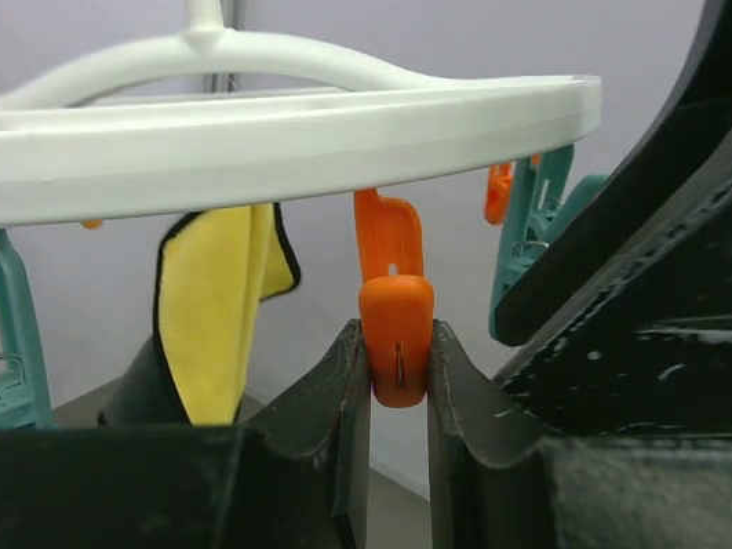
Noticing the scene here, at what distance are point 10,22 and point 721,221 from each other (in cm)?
64.2

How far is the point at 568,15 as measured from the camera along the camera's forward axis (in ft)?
1.547

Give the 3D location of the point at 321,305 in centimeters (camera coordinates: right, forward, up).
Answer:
(-5.8, 72.7, -4.1)

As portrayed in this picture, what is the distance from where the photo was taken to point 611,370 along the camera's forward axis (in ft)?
0.306

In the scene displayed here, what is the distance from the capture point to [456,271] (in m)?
0.607

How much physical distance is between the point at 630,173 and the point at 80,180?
0.126 m

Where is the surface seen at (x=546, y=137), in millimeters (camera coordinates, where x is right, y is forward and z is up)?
(41, 119, 31)

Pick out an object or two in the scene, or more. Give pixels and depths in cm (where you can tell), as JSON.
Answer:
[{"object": "orange clip", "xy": [392, 264], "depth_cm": 12.7}, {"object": "yellow cloth", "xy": [217, 305]}]

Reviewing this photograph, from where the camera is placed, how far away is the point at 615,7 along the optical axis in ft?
1.475

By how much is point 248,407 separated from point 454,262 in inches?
14.13

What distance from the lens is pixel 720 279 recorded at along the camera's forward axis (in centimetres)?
8.2

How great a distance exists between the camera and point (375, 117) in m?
0.096

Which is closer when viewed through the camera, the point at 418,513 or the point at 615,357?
the point at 615,357

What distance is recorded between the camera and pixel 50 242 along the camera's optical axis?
61.4 centimetres

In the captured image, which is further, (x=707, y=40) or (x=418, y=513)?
(x=418, y=513)

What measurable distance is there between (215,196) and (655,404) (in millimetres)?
85

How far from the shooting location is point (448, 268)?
0.611m

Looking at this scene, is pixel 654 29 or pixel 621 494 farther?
pixel 654 29
